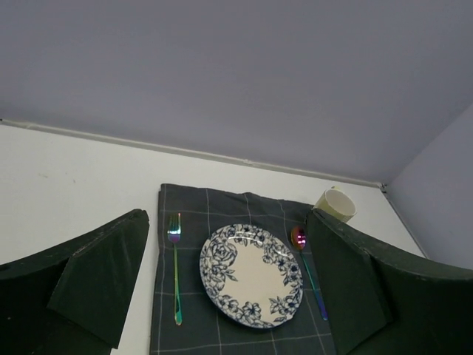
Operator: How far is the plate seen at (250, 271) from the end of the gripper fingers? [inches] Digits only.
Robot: 17.6
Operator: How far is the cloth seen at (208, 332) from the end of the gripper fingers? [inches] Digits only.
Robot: 15.2
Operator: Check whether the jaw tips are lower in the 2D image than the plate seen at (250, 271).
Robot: no
